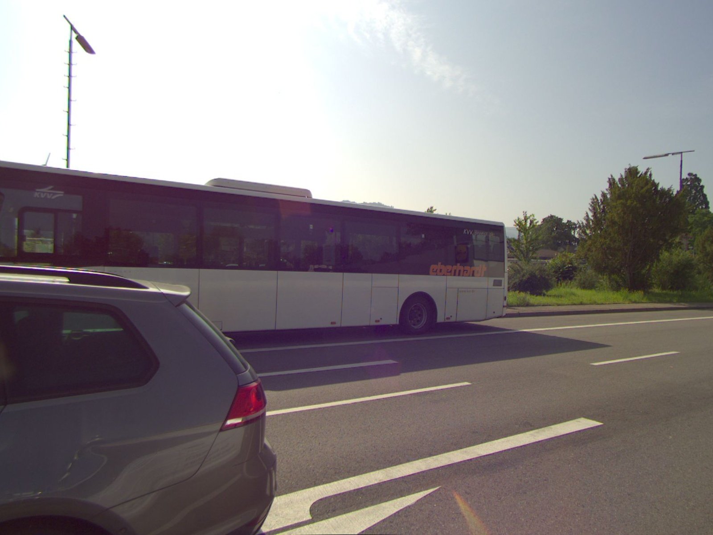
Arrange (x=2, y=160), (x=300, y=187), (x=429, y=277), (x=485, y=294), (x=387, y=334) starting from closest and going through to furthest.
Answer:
(x=2, y=160) < (x=300, y=187) < (x=387, y=334) < (x=429, y=277) < (x=485, y=294)

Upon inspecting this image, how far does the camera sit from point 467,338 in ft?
32.8

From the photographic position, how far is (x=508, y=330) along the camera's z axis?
11.4 metres

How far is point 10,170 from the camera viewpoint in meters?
6.62

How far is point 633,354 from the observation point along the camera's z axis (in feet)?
27.6

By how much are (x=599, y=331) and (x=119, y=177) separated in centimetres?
1163

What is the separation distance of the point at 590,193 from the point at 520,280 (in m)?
12.4

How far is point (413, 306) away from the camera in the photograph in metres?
11.2

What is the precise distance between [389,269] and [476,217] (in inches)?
131

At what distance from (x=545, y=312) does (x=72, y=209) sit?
1581 centimetres

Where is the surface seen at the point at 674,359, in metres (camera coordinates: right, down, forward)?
(5.82, 1.61, 8.05)

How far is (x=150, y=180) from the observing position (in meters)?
7.60

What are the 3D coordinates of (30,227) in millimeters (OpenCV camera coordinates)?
(-5066, -595, 6795)

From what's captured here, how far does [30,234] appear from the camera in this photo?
6.77 meters

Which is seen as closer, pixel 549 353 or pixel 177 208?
pixel 549 353

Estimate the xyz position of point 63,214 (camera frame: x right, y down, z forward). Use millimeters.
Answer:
(-4647, -808, 6942)

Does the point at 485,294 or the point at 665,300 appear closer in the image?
the point at 485,294

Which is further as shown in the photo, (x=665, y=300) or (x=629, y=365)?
(x=665, y=300)

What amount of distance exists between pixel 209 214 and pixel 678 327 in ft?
44.9

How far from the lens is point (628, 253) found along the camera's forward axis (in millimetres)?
28442

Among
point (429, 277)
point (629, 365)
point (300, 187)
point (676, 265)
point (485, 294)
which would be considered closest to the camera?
point (629, 365)

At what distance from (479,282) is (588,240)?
19130 mm

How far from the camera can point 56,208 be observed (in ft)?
22.9
